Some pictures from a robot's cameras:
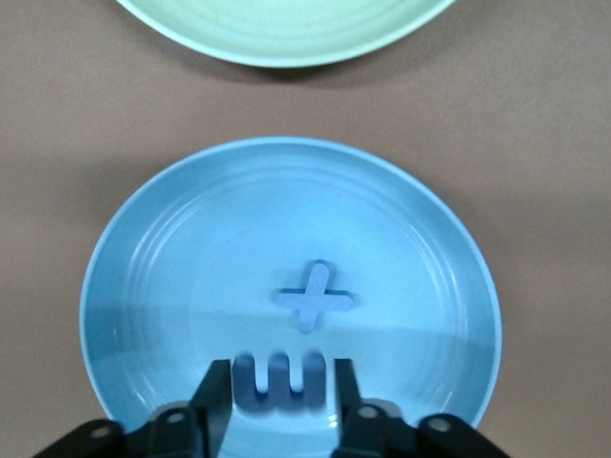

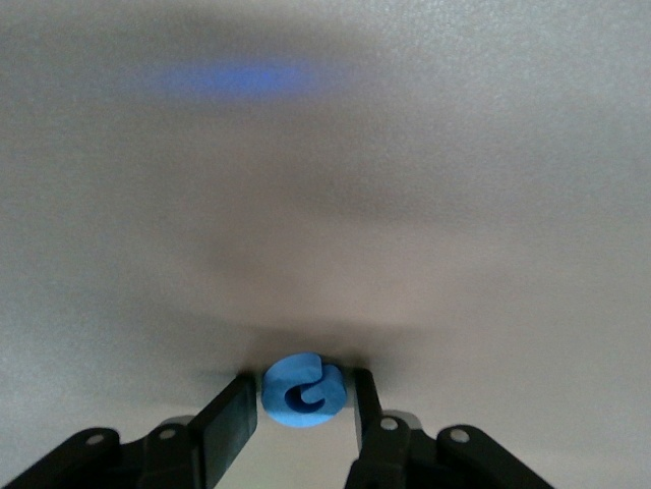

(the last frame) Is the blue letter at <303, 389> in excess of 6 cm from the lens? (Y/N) Y
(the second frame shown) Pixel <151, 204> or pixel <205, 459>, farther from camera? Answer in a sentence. Pixel <151, 204> is deeper.
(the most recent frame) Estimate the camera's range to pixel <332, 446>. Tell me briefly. Approximately 17.3 cm.
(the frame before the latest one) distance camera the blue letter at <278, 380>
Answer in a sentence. It's roughly 20.8 cm from the lens.
